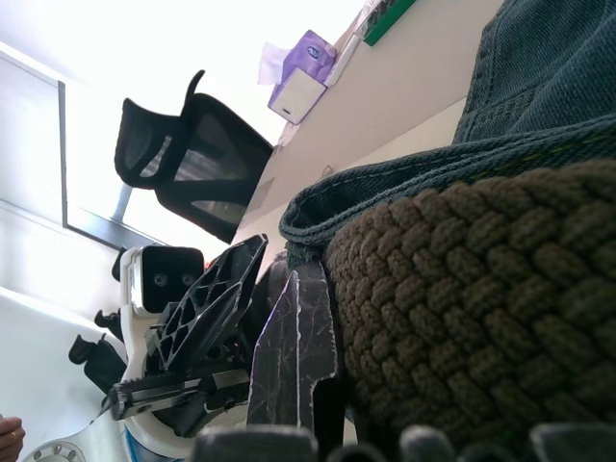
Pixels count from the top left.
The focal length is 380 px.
**How far off is pixel (x=226, y=438) from whoever took this picture? Give it in millimeters.**
The depth is 49 mm.

**Camera distance of pixel (x=299, y=305)? Give it in millimeters.**
Somewhere near 72 mm.

**Could you check if pixel (x=332, y=364) is closer to the camera than 46 mm? Answer yes or no.**
No.

**Pixel (x=405, y=390) from pixel (x=565, y=161), distance? Give it in millimeters.**
The distance is about 59 mm.

**How far away does pixel (x=565, y=161) sit from the point where this was shot? Give it in millimeters.**
About 80 mm from the camera.

**Give me the range from the camera to pixel (x=153, y=344). Give it in millimeters.**
It's about 176 mm away.

**So how far away from us is pixel (x=587, y=173) in this picture? Give it in millimeters.**
Depth: 63 mm.

**I'd like the distance from the camera to pixel (x=405, y=390). Give it in millimeters.**
Around 62 mm.

